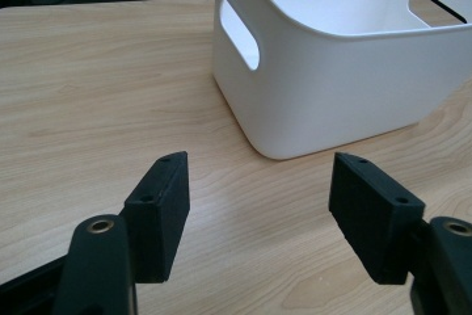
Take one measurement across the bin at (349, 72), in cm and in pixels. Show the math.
Physical size ≈ 25.8 cm
Edge pixels: (215, 80), (464, 80)
Apparent size = 464 - 215 = 249 px
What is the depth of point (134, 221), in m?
0.072
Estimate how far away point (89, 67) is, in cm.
33.3
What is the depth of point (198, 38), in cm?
40.1
